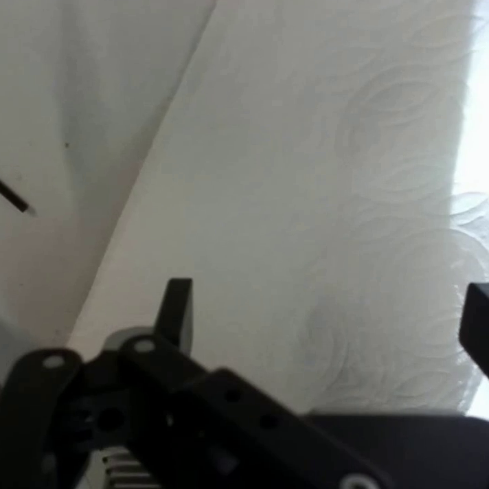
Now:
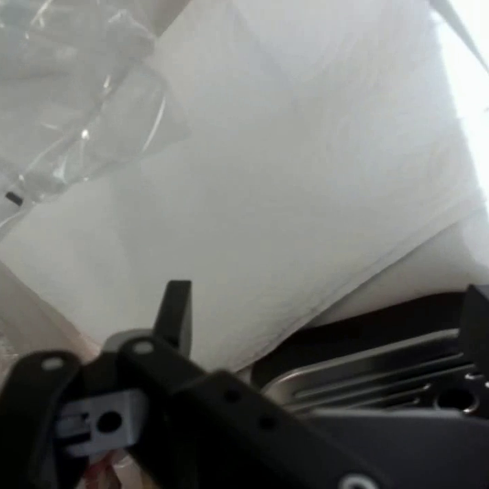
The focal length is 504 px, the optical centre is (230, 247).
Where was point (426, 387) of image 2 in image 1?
hidden
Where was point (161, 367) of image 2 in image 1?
on the gripper
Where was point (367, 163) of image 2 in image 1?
[332, 124]
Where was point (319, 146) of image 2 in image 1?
[280, 79]
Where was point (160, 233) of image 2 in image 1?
[25, 128]
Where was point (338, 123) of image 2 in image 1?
[315, 55]
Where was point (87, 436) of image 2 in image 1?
on the gripper
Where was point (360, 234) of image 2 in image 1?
[290, 216]
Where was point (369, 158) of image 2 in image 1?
[336, 118]
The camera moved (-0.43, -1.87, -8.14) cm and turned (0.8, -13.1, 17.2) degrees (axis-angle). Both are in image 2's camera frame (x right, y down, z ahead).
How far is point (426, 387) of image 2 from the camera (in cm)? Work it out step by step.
Same point in image 1: hidden, so can't triangulate
Estimated depth ≈ 31.5 cm
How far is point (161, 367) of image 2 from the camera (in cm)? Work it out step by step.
Same point in image 1: it moves with the camera, so can't triangulate
Estimated depth ≈ 10.7 cm
